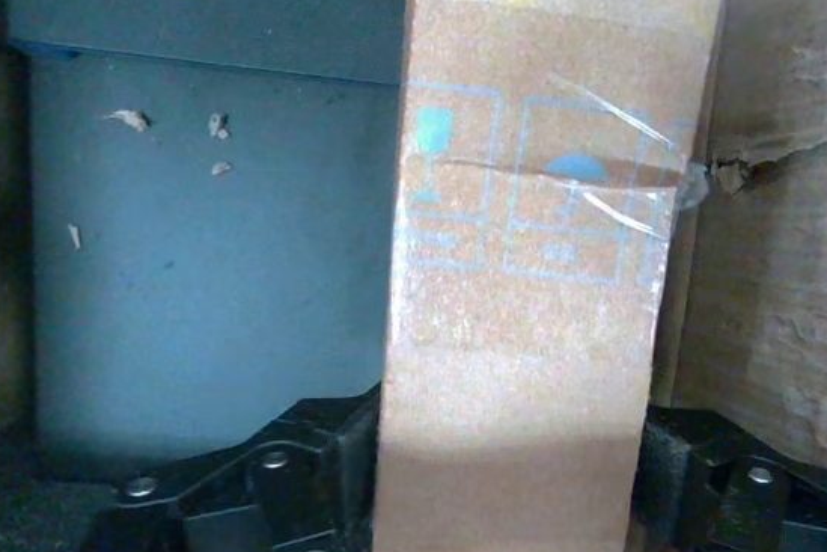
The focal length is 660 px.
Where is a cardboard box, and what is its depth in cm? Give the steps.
Position in the image: (553, 74)
Edges: (390, 312), (653, 335)
Span in the image = √((653 − 390)² + (335 − 312)²) = 264 px
True span ≈ 5.0 cm
Distance = focal length × true span ÷ span in the image = 660 × 5.0 ÷ 264 = 12.5 cm
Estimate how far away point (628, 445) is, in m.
0.128
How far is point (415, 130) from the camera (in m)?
0.116
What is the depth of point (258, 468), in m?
0.109
